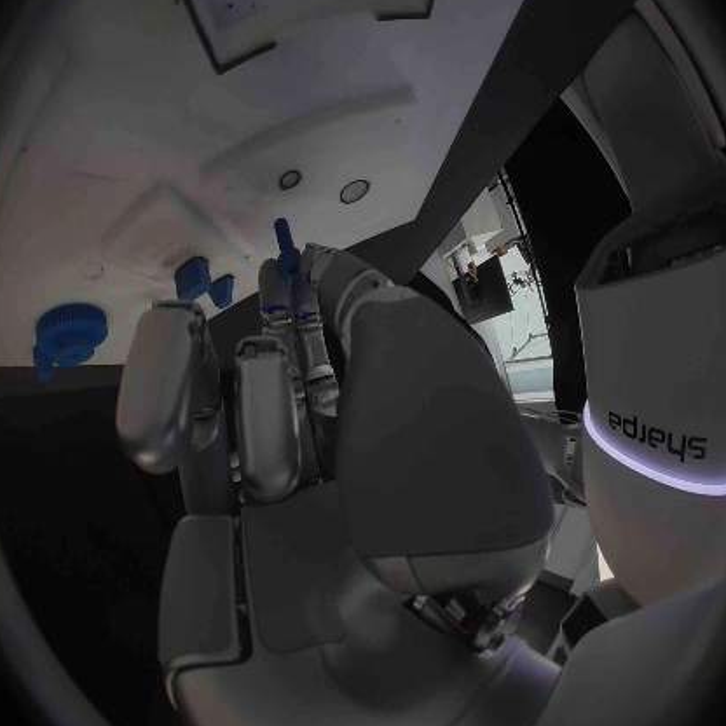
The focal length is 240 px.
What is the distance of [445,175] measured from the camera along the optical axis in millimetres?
184

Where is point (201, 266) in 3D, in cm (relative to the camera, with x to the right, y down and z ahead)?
(-10.4, -4.8, 12.4)

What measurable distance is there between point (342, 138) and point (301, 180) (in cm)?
3.0

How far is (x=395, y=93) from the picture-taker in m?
0.082

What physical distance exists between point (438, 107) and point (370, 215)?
4.02 inches

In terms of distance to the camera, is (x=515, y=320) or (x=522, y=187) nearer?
(x=522, y=187)

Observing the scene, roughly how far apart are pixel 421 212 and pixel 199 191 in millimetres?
229

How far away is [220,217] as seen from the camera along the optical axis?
4.22 inches

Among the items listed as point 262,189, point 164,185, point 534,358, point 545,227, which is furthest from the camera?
point 534,358

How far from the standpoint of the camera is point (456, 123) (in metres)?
0.118

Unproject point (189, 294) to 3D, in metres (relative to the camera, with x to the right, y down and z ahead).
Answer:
(-0.111, -0.033, 0.123)

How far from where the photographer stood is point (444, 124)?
11.6cm

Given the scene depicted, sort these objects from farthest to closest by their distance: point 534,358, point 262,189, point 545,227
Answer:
point 534,358 → point 545,227 → point 262,189

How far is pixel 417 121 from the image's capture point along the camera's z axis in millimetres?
106

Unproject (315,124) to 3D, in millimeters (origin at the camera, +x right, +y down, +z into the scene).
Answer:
(-22, -85, 82)

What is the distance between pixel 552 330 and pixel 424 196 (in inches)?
48.98

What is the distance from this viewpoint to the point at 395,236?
0.284 metres

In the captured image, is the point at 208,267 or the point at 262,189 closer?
the point at 262,189

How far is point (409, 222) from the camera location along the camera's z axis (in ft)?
0.852

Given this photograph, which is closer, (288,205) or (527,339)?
(288,205)

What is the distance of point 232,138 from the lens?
0.237 ft

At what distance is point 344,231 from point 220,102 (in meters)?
0.152

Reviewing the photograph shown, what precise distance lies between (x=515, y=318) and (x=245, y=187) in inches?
171.17
